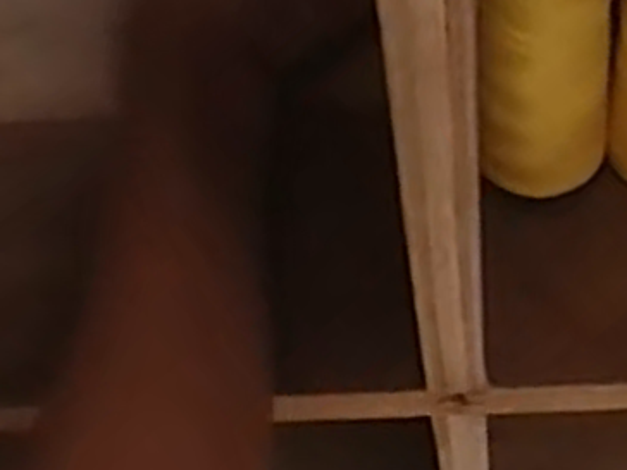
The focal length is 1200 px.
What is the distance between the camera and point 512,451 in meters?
0.635

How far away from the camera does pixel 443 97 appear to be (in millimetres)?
228

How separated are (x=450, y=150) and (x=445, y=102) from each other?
17mm

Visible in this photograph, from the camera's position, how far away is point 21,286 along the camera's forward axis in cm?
38.3

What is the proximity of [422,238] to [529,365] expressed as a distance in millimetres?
97

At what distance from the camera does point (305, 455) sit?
689mm

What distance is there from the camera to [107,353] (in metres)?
0.308

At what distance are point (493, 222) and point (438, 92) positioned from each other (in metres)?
0.150

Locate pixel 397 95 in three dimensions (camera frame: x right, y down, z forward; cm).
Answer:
(1.6, -2.7, 22.8)

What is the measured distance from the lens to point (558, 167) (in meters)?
0.365

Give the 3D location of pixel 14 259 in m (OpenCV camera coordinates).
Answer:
(-0.093, 0.008, 0.387)

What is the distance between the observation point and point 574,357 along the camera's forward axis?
35.5cm

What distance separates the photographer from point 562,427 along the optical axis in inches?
25.03

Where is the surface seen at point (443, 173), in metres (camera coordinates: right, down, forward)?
(0.027, -0.013, 0.250)

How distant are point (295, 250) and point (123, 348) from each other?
0.129m

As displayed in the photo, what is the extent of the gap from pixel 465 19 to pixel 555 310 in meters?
0.170

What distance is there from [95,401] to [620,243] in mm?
170

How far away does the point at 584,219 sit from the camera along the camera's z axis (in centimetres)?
37.1
